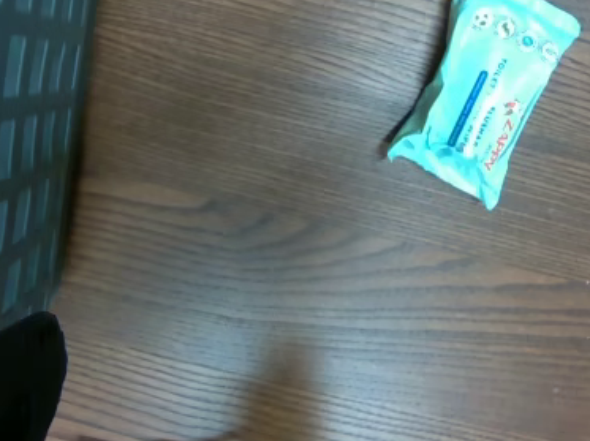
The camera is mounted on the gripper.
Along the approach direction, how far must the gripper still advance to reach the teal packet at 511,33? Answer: 23.4cm from the fingertips.
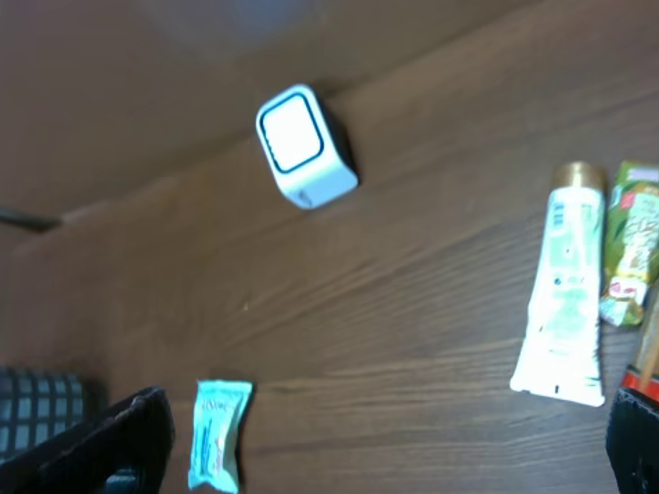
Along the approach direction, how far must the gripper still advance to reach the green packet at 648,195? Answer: 28.2cm from the fingertips.
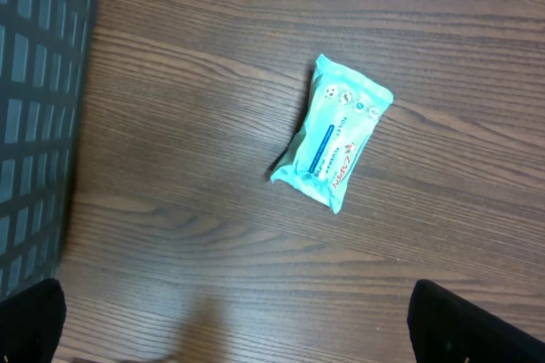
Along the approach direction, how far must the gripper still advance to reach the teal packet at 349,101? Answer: 23.4cm from the fingertips.
